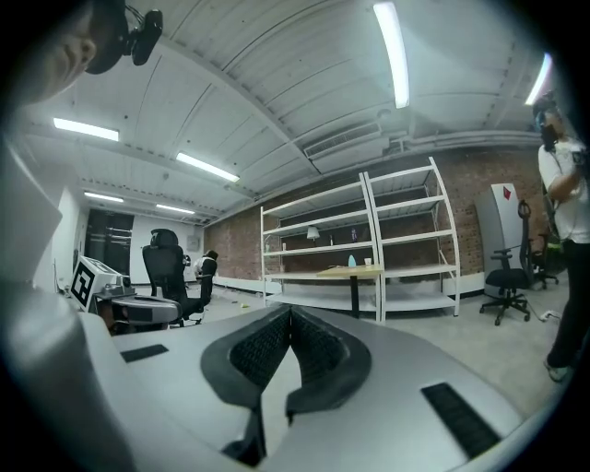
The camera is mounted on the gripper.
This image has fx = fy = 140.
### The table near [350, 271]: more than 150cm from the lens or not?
no

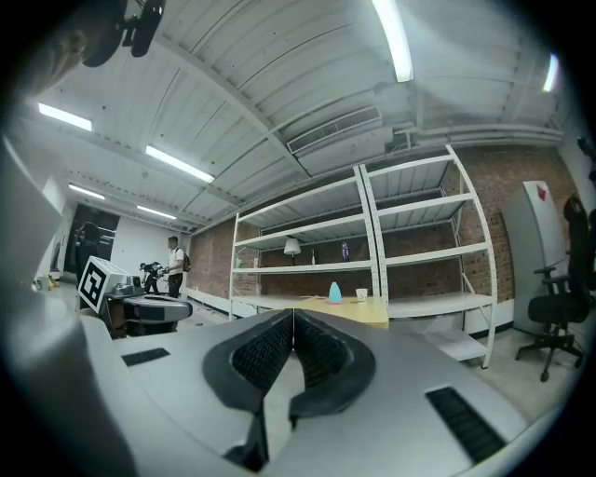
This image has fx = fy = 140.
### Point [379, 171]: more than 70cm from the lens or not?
yes

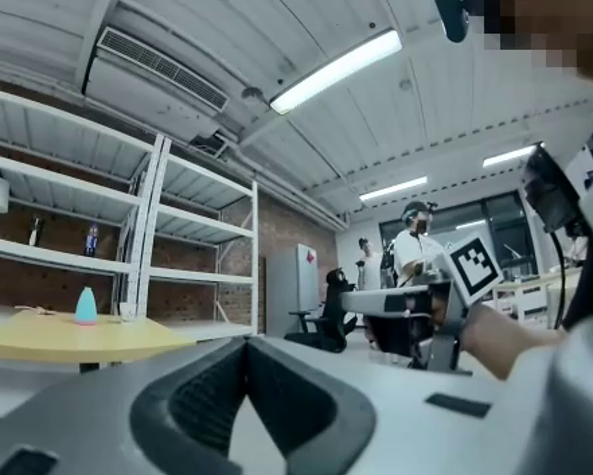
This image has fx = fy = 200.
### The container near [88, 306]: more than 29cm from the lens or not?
yes

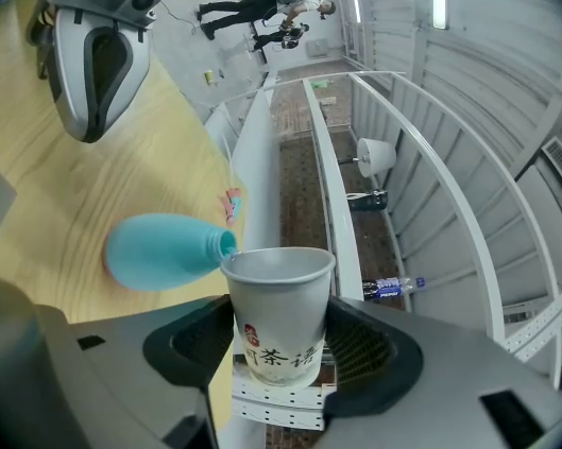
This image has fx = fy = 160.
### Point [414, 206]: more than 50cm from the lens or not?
yes

